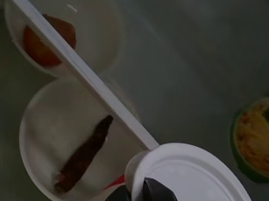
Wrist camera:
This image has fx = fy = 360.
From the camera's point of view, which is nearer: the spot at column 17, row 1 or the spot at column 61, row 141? The spot at column 17, row 1.
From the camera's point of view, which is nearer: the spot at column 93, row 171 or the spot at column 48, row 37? The spot at column 48, row 37.
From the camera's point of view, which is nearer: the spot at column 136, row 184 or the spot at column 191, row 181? The spot at column 136, row 184.
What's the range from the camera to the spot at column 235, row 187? 0.139 meters.
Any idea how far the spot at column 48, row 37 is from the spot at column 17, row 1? 0.023 meters.
